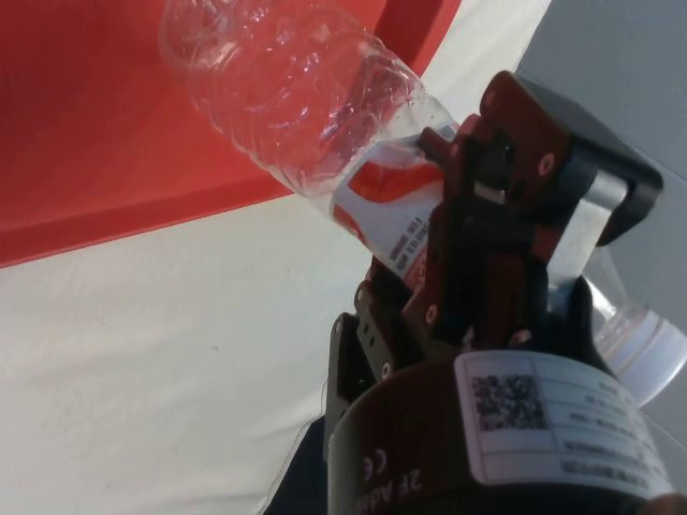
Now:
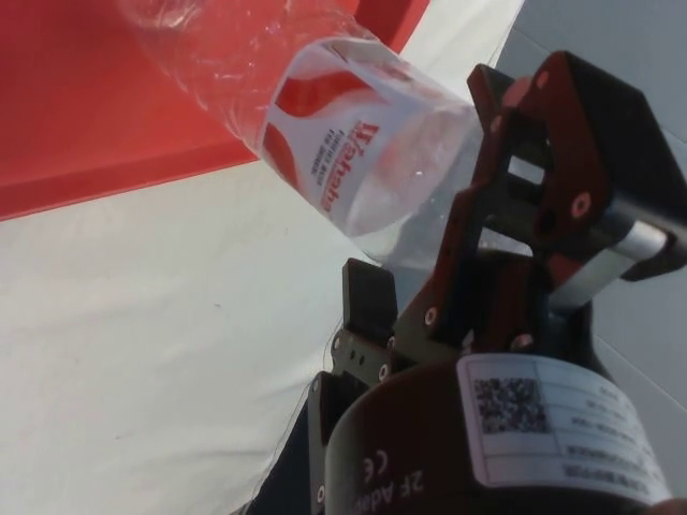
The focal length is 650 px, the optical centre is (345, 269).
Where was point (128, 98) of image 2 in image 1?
[137, 137]
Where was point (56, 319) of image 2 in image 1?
[50, 368]
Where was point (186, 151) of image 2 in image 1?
[194, 192]
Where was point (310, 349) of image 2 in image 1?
[309, 388]
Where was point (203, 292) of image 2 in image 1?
[204, 335]
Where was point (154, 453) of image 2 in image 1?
[145, 501]
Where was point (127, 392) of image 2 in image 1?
[121, 440]
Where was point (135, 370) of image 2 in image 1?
[131, 418]
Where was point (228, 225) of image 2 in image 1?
[233, 266]
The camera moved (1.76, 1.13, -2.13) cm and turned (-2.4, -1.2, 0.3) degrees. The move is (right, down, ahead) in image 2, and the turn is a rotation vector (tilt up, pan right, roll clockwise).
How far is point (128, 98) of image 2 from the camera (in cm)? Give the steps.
In image 1: (137, 137)
Lens distortion: small
With the camera's turn undone = (137, 137) rotated by (2.4, 1.2, -0.3) degrees = (149, 110)
Shift in x = 149 - 128 = 21 px
Pixels from centre = 149 - 345 = -196 px
Depth = (focal length · move right - pixels from centre · move ahead) / shift = (650 · 1.76 - (-196) · (-2.13)) / 21 = (1144 - 417.48) / 21 = 726.52 / 21 = 34.6 cm
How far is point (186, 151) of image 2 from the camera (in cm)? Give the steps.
In image 1: (194, 192)
Lens distortion: small
With the camera's turn undone = (194, 192) rotated by (2.4, 1.2, -0.3) degrees = (207, 165)
Shift in x = 207 - 186 = 21 px
Pixels from centre = 207 - 345 = -138 px
Depth = (focal length · move right - pixels from centre · move ahead) / shift = (650 · 1.76 - (-138) · (-2.13)) / 21 = (1144 - 293.94) / 21 = 850.06 / 21 = 40.5 cm
